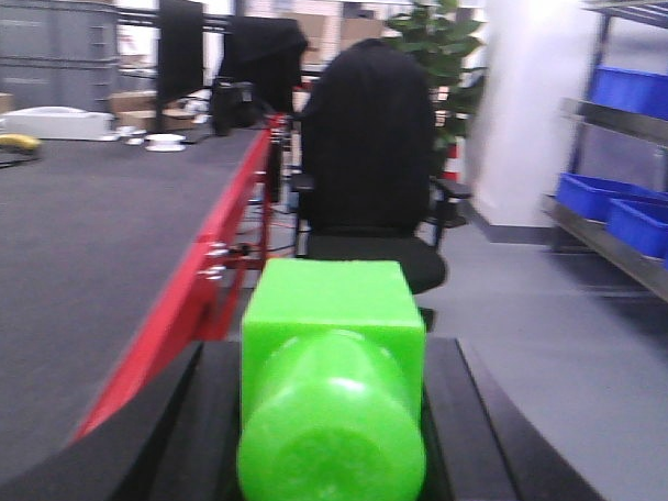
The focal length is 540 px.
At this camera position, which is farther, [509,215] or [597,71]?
[509,215]

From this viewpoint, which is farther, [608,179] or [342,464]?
[608,179]

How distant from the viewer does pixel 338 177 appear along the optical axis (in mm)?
2076

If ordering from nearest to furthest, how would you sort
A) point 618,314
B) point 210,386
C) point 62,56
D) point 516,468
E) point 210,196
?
point 516,468 → point 210,386 → point 210,196 → point 62,56 → point 618,314

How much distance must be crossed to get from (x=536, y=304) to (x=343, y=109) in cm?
126.6

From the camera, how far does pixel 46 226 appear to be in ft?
3.49

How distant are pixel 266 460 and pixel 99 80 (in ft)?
7.56

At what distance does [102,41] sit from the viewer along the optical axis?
2.04m

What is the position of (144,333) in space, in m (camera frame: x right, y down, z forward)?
(-0.253, 0.111, 0.728)

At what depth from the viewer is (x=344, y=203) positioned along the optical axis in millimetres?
2112

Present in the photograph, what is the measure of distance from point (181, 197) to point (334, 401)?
125.9cm

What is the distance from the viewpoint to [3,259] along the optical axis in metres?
0.92

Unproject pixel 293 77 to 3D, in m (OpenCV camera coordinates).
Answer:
(-0.188, -0.813, 2.509)

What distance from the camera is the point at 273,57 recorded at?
2.46 metres

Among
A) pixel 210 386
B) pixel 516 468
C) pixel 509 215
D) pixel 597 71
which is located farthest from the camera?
pixel 509 215

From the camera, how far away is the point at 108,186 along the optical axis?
133.6 centimetres

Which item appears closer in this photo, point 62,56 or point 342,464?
point 342,464

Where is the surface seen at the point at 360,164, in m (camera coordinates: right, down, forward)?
(0.103, -0.332, 2.074)

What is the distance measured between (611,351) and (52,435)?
213.8 centimetres

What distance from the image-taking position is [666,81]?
2200mm

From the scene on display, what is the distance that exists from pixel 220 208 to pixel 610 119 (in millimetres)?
1989

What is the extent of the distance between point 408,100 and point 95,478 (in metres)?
2.10

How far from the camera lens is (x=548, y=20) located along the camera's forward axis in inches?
109.23
